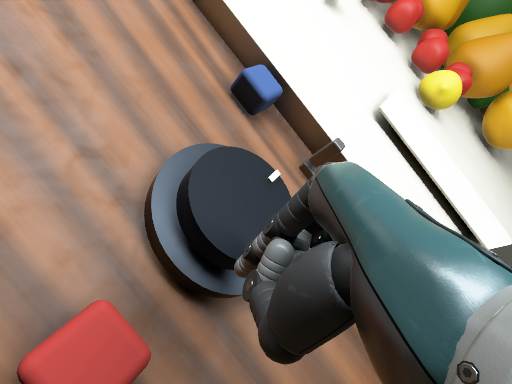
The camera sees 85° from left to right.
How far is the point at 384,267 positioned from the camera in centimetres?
7.7

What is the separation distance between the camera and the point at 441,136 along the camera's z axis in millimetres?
728

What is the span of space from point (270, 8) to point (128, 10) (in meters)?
0.231

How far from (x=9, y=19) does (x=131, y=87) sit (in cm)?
10.4

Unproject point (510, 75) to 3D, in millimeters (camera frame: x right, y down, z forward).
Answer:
(797, -365, 881)

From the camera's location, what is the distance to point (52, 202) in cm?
20.3

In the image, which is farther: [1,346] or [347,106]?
[347,106]

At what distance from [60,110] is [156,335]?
0.196 m

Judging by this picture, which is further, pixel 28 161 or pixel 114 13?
pixel 114 13

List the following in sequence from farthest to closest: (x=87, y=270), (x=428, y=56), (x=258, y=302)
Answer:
(x=428, y=56) → (x=87, y=270) → (x=258, y=302)

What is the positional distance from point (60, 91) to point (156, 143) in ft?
0.284

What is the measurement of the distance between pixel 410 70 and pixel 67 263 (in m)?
0.960

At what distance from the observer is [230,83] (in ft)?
1.244

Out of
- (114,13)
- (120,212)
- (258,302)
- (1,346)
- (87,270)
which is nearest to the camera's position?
(258,302)

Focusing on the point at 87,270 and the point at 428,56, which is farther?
the point at 428,56

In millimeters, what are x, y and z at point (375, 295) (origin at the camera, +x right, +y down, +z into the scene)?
(32, 28, 75)

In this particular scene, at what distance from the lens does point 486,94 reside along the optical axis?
93.1 cm

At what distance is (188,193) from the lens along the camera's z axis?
0.216 m

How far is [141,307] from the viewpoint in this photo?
0.681 ft

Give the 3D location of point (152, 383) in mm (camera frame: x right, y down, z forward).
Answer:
(-71, 131, 192)

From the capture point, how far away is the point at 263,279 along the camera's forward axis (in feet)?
0.484

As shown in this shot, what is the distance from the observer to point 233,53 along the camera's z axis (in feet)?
1.354

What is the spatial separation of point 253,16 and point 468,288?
446 mm
